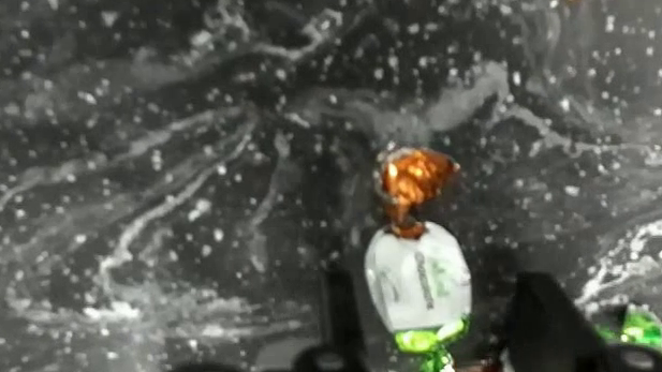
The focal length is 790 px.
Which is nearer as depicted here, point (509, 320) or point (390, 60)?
point (390, 60)

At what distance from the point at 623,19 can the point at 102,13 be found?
0.10 meters

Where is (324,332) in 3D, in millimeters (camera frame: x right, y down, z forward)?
(-1, 27, 140)

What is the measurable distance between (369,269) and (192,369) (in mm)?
63

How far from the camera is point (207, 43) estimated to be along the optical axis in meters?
0.15

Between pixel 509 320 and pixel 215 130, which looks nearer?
pixel 215 130

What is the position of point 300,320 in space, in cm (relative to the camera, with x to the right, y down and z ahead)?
(-0.7, 3.1, 17.8)

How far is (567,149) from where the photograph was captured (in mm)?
165

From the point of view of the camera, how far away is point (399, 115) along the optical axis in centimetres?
15.9

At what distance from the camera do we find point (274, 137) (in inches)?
6.25

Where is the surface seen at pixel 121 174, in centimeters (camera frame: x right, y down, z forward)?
(-4.3, -0.2, 16.0)

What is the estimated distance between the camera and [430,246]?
0.542 ft

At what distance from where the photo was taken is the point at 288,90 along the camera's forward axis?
0.508 feet

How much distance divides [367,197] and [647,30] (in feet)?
0.20

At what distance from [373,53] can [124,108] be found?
5.0 centimetres

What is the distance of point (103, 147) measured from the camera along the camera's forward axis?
0.515 feet

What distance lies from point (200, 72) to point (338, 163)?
3.3cm

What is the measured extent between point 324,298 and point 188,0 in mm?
61

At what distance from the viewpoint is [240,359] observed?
18.1 cm

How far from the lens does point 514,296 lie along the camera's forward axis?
0.572 ft

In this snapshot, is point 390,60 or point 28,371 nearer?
point 390,60
